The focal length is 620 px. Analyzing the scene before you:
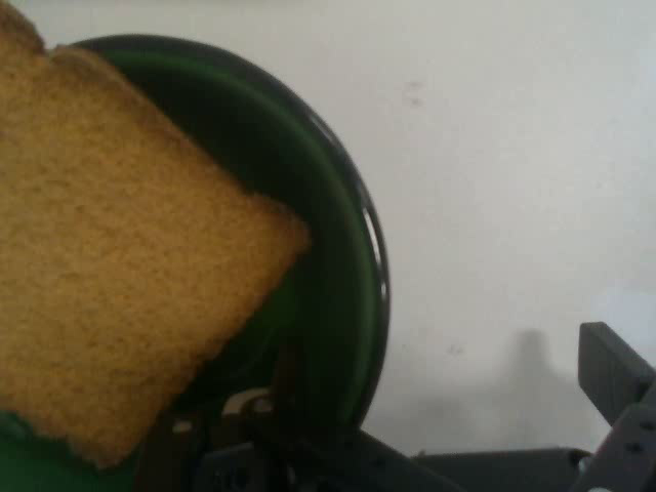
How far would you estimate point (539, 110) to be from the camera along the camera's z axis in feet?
0.74

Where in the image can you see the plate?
(338, 265)

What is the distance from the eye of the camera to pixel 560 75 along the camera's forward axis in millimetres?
229

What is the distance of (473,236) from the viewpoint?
228 mm

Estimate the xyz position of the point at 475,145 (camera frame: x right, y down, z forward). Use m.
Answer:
(0.055, -0.037, 0.232)

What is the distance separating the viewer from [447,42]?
0.767 ft

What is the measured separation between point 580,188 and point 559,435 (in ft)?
0.29

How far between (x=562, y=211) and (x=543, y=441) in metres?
0.08

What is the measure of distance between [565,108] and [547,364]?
9.3 centimetres

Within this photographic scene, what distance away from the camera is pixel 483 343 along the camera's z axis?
0.23m

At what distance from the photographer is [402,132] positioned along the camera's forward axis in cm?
23.5

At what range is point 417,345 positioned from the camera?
0.23 m

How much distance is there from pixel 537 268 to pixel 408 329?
51mm

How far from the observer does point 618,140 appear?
0.22 meters

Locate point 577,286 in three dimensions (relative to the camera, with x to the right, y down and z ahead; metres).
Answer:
(0.089, 0.015, 0.223)

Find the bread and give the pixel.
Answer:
(114, 265)
